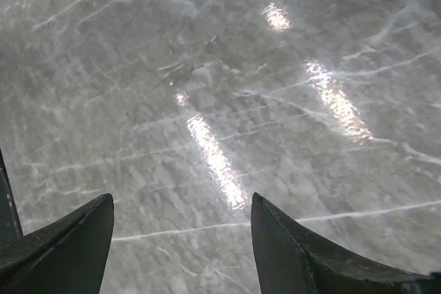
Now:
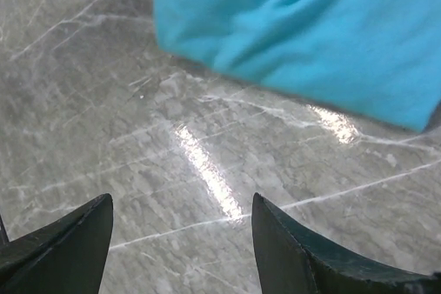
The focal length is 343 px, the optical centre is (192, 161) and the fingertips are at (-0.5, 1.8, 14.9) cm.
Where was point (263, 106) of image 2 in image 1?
[305, 108]
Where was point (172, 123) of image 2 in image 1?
[203, 116]
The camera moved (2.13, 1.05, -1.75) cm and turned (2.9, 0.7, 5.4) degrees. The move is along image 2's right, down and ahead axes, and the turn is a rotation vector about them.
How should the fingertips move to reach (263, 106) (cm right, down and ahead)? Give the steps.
Same point in image 1: (305, 108)
Lens distortion: small
With the camera's turn undone = (305, 108) rotated by (-2.9, -0.7, -5.4) degrees = (295, 116)
Parallax in x = 295 - 263 = 32 px
Pixels from centre = 295 - 192 = 103 px
Depth = (focal length × move right - pixels from centre × move ahead) / parallax = (343 × 2.13 - 103 × (-1.75)) / 32 = (730.59 - (-180.25)) / 32 = 910.84 / 32 = 28.5 cm
Right of the camera = (x - centre x) × depth / focal length = (263 - 192) × 28.5 / 343 = 5.9 cm
Down from the camera = (y - centre y) × depth / focal length = (106 - 161) × 28.5 / 343 = -4.6 cm
From the fingertips = (right, down, depth) - fingertips = (5.9, -4.6, 28.5) - (-0.5, 1.8, 14.9) = (6.4, -6.4, 13.6) cm
Is that point where the fingertips would close? no
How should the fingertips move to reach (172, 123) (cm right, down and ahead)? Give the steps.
Same point in image 1: (203, 116)
Lens distortion: small
With the camera's turn undone = (203, 116) rotated by (-2.9, -0.7, -5.4) degrees = (195, 133)
Parallax in x = 195 - 172 = 23 px
Pixels from centre = 195 - 192 = 3 px
Depth = (focal length × move right - pixels from centre × move ahead) / parallax = (343 × 2.13 - 3 × (-1.75)) / 23 = (730.59 - (-5.25)) / 23 = 735.84 / 23 = 32.0 cm
Right of the camera = (x - centre x) × depth / focal length = (172 - 192) × 32.0 / 343 = -1.9 cm
Down from the camera = (y - centre y) × depth / focal length = (123 - 161) × 32.0 / 343 = -3.5 cm
From the fingertips = (right, down, depth) - fingertips = (-1.9, -3.5, 32.0) - (-0.5, 1.8, 14.9) = (-1.4, -5.3, 17.1) cm
Is that point where the fingertips would close? no
